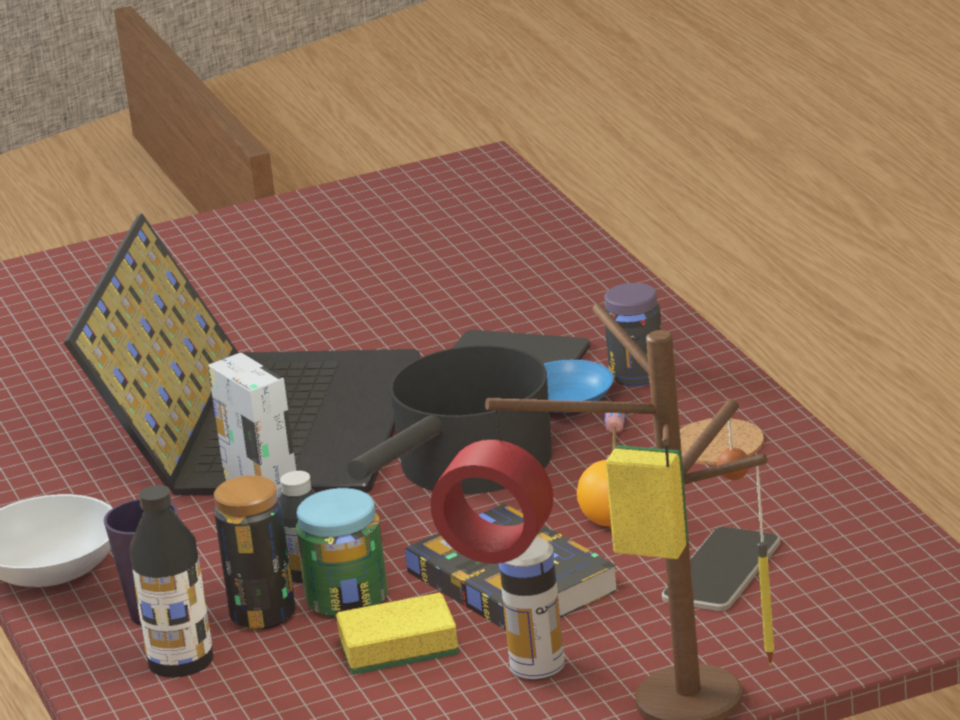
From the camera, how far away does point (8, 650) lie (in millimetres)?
4964

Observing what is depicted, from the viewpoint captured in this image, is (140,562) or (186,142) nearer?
(140,562)

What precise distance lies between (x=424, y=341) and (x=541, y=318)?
142 mm

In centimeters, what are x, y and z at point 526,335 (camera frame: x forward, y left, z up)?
(400.7, -5.4, 2.8)

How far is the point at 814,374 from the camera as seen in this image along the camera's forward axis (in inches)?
216.60

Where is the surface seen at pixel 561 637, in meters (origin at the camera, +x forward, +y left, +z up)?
(3.335, -0.079, -0.267)

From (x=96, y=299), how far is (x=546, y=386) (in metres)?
0.504

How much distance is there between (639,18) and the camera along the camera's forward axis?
22.995ft

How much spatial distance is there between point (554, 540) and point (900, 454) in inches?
70.94

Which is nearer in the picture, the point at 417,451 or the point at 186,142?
the point at 417,451

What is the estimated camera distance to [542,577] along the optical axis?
328.6cm

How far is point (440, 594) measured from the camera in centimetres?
343.6

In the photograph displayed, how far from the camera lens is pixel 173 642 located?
3389mm

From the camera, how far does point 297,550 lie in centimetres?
353.5

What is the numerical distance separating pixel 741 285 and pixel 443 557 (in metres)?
2.384

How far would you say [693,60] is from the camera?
6772 mm

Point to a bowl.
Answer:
[51, 539]

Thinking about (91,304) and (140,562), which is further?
(91,304)

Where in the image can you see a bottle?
(169, 589)
